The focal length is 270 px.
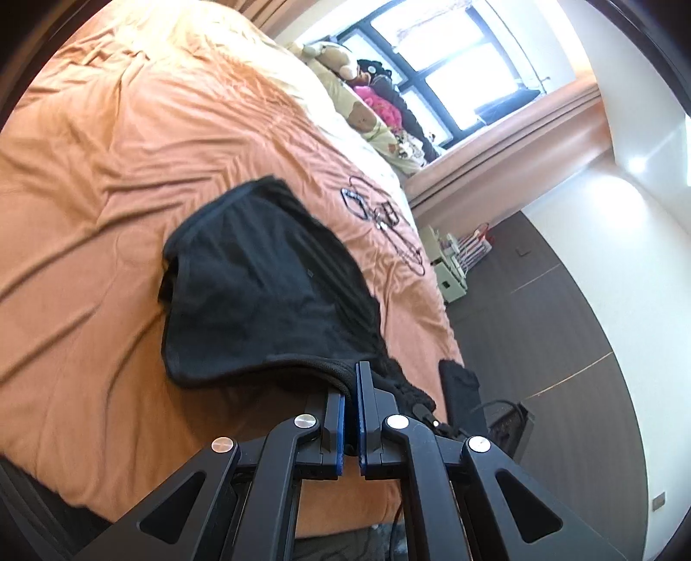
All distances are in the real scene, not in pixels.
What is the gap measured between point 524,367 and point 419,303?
107.7cm

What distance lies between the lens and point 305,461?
0.207 ft

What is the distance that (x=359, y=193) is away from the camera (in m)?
0.770

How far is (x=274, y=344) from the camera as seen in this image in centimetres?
27.7

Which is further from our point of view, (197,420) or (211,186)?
(211,186)

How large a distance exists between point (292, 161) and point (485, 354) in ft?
5.006

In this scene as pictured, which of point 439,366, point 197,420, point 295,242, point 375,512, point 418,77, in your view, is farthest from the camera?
point 418,77

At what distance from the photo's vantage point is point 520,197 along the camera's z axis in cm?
155.3

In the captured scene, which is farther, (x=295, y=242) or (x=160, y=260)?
(x=295, y=242)

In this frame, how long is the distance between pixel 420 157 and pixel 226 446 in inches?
73.92

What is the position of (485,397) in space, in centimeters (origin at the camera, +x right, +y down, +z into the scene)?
(82.3, 59.1, 135.4)

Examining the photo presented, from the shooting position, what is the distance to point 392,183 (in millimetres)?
1252

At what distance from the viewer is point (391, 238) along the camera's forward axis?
0.765m

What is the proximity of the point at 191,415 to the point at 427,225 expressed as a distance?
1.830 m

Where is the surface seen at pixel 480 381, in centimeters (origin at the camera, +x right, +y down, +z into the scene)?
(81.3, 50.9, 142.7)

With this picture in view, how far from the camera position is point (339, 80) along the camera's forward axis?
1129 millimetres

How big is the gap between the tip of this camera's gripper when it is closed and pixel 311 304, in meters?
0.231

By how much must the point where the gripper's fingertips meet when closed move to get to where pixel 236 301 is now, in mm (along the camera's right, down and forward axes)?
(-109, -31, 116)

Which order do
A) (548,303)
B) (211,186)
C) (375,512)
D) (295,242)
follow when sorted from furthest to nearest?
(548,303) → (295,242) → (211,186) → (375,512)

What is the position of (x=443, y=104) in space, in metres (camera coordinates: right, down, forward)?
(0.881, -1.775, 1.840)

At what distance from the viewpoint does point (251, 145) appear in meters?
0.441

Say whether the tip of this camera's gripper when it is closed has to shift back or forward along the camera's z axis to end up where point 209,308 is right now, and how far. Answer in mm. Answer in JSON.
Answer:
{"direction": "forward", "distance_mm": 86}

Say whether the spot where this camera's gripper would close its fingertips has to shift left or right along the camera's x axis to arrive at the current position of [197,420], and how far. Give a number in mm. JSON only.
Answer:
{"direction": "left", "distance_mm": 128}

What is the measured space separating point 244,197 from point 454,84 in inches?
96.81

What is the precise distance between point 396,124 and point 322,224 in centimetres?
144.2

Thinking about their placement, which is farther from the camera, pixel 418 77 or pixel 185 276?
pixel 418 77

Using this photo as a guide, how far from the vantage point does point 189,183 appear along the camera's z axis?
0.970ft
